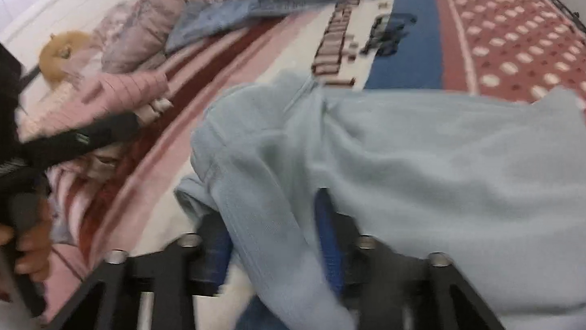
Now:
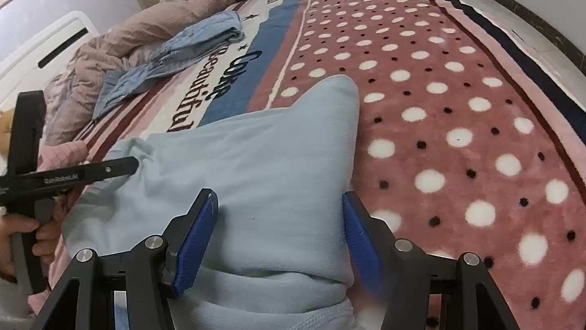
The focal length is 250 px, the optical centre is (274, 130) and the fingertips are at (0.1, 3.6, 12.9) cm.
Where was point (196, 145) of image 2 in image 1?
[417, 120]
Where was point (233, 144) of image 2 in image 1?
[476, 134]
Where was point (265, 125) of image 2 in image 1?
[509, 119]
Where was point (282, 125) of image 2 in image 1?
[539, 129]
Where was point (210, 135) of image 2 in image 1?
[430, 111]
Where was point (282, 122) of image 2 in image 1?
[536, 124]
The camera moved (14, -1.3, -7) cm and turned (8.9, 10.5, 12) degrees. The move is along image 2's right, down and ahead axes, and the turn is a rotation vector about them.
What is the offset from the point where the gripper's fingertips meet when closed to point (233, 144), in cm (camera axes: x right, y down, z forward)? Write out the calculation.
Same point in image 1: (476, 134)
Lens distortion: too large to triangulate
Depth: about 21.5 cm
Right of the camera = (x - centre x) * depth / focal length = (233 - 274) * 21.5 / 250 = -3.5 cm
Down from the camera = (y - centre y) * depth / focal length = (144 - 130) * 21.5 / 250 = 1.2 cm
From the fingertips = (right, down, depth) - fingertips = (-3.5, 1.2, 21.5) - (0.1, 3.6, 12.9) = (-3.6, -2.4, 8.6) cm
Between the fingers? no
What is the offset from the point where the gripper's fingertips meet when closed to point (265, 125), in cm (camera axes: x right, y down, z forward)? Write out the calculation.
Same point in image 1: (509, 119)
Lens distortion: too large to triangulate
Depth: about 21.5 cm
Right of the camera = (x - centre x) * depth / focal length = (265 - 274) * 21.5 / 250 = -0.8 cm
Down from the camera = (y - centre y) * depth / focal length = (125 - 130) * 21.5 / 250 = -0.4 cm
From the fingertips = (right, down, depth) - fingertips = (-0.8, -0.4, 21.5) - (0.1, 3.6, 12.9) = (-0.9, -4.0, 8.6) cm
Between the fingers? no
